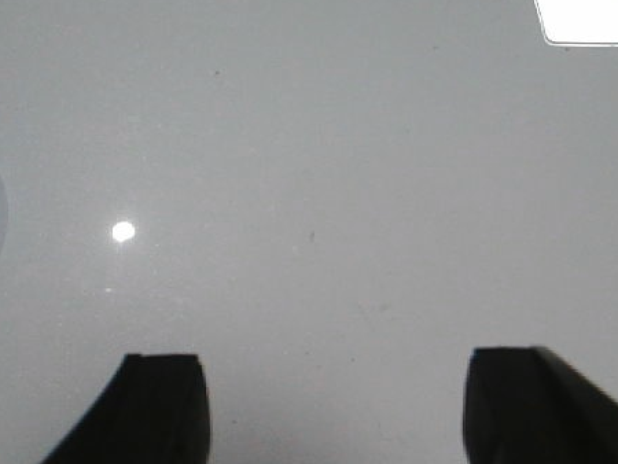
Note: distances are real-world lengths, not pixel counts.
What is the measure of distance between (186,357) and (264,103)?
1.212ft

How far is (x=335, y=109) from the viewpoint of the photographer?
46.4 centimetres

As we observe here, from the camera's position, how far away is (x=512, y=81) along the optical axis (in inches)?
18.90

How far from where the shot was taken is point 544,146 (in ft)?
1.48

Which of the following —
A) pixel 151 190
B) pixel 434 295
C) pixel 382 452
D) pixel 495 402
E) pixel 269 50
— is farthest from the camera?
pixel 269 50

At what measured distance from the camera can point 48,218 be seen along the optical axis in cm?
41.5

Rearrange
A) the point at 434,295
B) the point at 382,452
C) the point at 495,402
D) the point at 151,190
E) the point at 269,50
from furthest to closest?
the point at 269,50 → the point at 151,190 → the point at 434,295 → the point at 382,452 → the point at 495,402

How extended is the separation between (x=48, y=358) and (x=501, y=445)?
326 millimetres

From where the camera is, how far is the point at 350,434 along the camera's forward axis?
351 millimetres

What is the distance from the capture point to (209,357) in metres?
0.37

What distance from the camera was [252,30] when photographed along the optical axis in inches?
19.73

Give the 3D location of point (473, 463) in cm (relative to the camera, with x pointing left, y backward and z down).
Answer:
(-2.6, -10.6, 3.6)

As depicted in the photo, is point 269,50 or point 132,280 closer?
point 132,280

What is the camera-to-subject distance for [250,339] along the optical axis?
0.38 metres

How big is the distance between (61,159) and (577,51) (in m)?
0.37

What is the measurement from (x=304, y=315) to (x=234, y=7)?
0.26 m

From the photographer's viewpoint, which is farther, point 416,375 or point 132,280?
point 132,280

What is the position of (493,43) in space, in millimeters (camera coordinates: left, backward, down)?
(-137, -499, -140)

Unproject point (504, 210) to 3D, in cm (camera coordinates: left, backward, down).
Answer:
(-12.3, -42.3, -1.3)

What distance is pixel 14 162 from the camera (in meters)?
0.44

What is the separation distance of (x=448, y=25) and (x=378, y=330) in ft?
0.84

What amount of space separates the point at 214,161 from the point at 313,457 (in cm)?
19.6

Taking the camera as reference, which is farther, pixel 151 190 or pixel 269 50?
pixel 269 50
